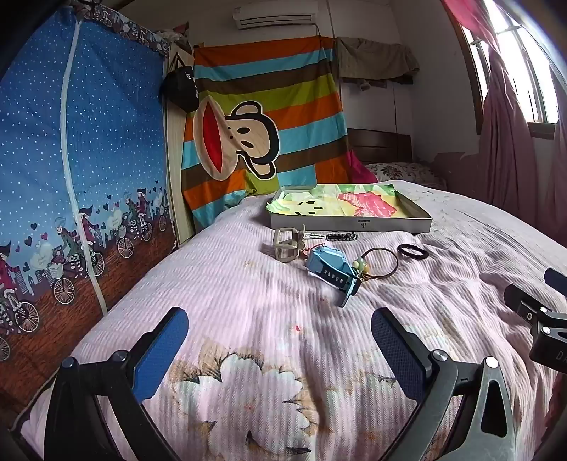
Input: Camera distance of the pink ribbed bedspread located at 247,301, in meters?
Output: approx. 0.22m
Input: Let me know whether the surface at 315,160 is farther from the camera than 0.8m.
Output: yep
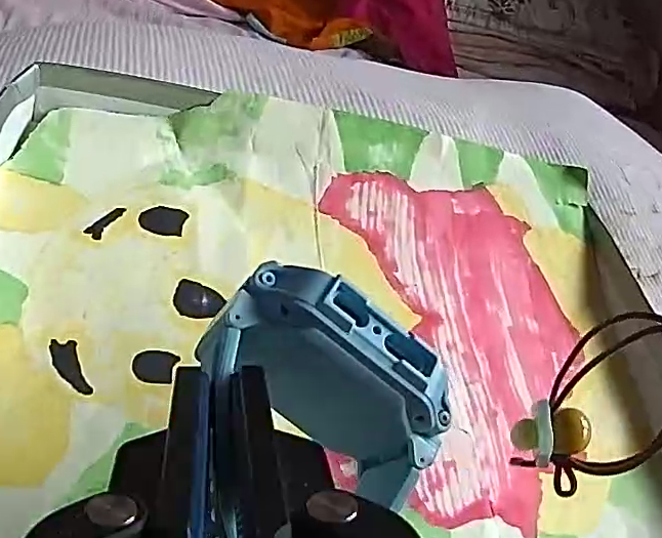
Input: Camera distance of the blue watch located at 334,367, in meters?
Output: approx. 0.13m
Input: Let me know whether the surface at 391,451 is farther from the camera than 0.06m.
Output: yep
